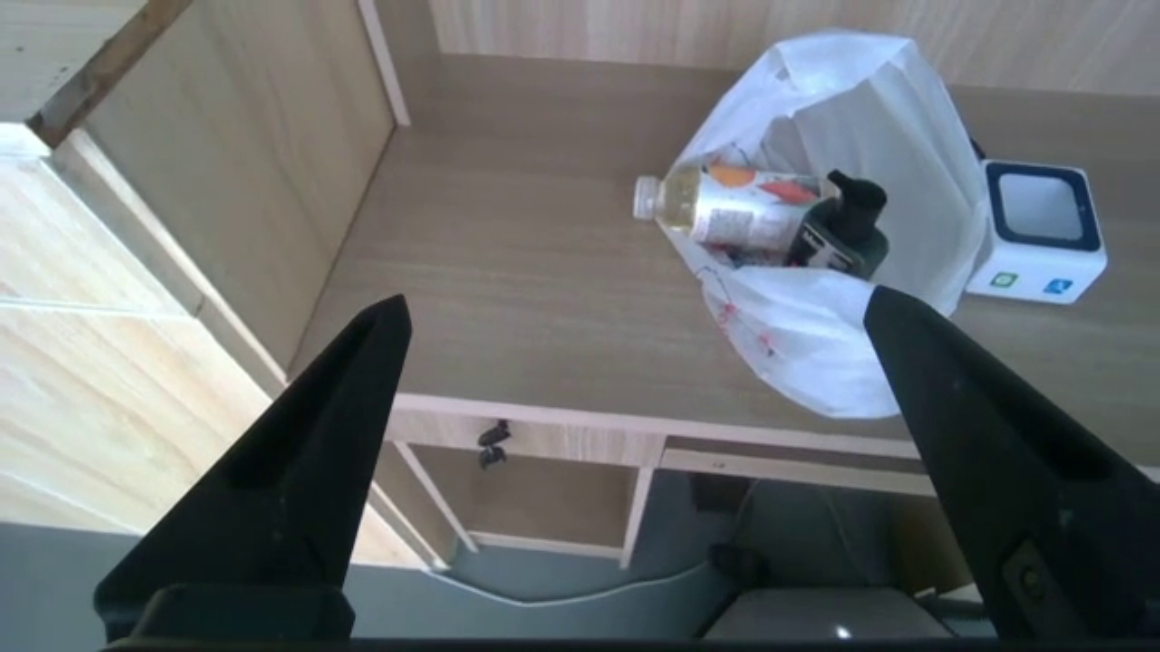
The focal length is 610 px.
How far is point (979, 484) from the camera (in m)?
0.094
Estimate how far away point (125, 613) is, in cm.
6.8
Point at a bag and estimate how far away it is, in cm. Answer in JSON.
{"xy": [840, 105], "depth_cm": 59.2}
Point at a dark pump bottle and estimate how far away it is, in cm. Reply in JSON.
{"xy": [840, 243], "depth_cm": 45.4}
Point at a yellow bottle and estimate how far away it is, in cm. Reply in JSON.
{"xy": [738, 207], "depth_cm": 53.3}
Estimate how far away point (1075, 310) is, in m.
0.541
